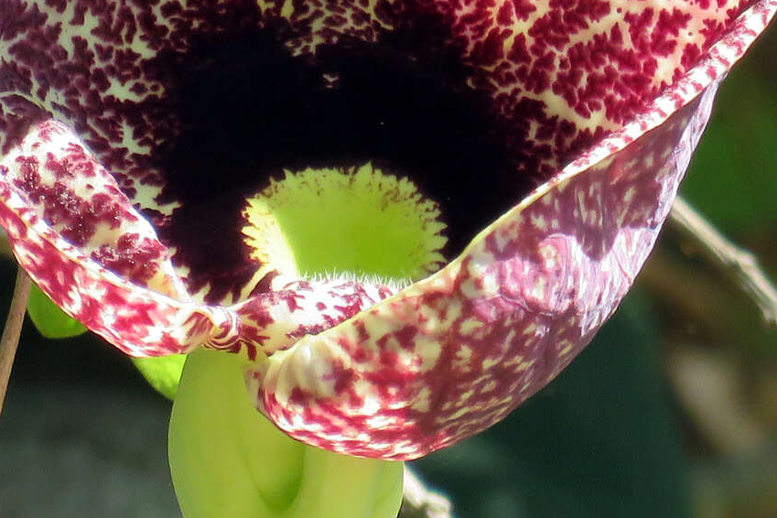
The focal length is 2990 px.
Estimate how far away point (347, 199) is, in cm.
25.8
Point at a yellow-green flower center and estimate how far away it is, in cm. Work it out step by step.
Location: (344, 226)
Endpoints: (245, 219), (446, 234)
Size in pixels = √((446 - 245)² + (234 - 219)²) = 202 px
Physical size ≈ 1.7 cm
Depth = focal length · physical size / size in pixels = 2990 · 1.7 / 202 = 25.2 cm
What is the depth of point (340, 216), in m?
0.26
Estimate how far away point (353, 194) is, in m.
0.26
